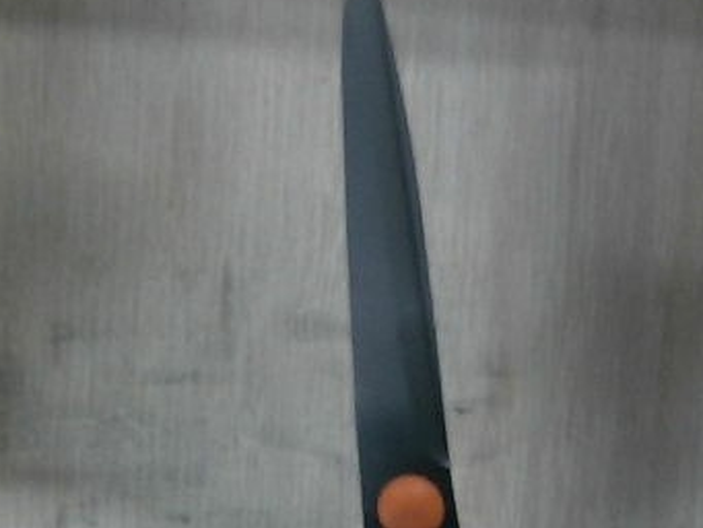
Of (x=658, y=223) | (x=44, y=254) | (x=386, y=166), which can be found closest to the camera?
(x=386, y=166)

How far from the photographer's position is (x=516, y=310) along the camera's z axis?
0.661ft

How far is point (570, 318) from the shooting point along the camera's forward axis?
20.3cm

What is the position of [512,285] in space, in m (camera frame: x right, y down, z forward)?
(0.034, 0.005, 0.202)

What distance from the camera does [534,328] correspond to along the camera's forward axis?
20.2cm

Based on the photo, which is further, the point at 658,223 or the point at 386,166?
the point at 658,223

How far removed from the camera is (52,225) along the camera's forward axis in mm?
187

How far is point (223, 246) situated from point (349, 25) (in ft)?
0.191

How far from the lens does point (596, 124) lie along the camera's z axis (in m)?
0.206

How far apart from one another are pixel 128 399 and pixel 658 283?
115 millimetres

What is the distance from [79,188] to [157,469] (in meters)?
0.058

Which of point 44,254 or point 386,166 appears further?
point 44,254

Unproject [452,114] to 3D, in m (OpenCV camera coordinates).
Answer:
(0.021, -0.031, 0.201)

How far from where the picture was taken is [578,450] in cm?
20.3

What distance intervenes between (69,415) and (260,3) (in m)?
0.091

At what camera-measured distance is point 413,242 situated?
14.3 centimetres

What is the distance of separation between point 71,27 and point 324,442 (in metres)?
0.096

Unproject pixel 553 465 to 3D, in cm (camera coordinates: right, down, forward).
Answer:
(4.3, 4.3, 20.2)

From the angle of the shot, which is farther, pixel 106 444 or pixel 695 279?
pixel 695 279

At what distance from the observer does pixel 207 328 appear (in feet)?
0.627

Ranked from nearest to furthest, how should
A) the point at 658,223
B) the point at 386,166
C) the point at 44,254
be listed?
the point at 386,166 → the point at 44,254 → the point at 658,223

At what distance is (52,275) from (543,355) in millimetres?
102

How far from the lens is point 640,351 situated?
20.6 cm
